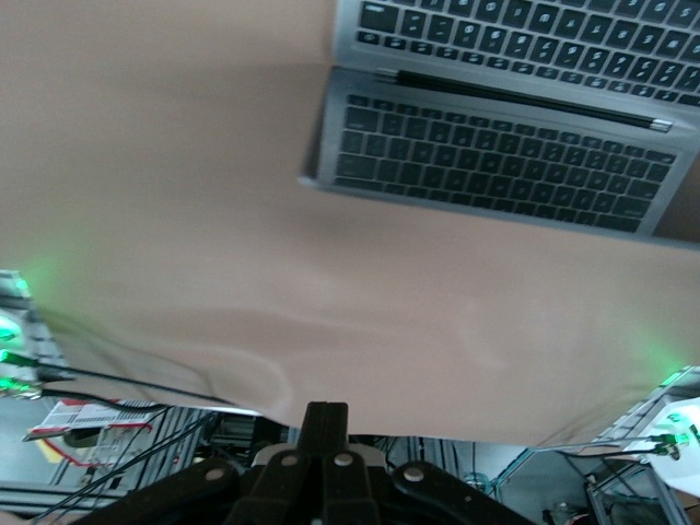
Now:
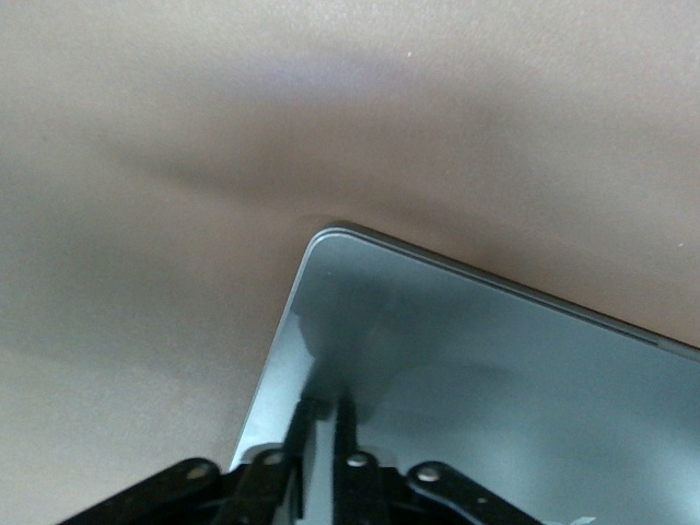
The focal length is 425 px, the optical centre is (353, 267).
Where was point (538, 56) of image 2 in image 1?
out of view
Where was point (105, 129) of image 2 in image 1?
out of view
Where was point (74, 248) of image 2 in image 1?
out of view
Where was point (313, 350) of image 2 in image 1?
out of view
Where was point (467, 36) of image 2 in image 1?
out of view
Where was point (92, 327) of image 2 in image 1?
out of view
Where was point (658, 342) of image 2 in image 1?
out of view
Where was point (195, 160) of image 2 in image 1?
out of view
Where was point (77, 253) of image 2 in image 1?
out of view
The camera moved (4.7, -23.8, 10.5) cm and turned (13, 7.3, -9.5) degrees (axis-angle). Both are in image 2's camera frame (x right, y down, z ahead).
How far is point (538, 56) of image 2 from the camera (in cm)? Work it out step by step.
In image 1: out of view, so can't triangulate
Estimated depth ≈ 11.2 cm
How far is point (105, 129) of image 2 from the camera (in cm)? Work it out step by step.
In image 1: out of view, so can't triangulate
Estimated depth ≈ 12.2 cm
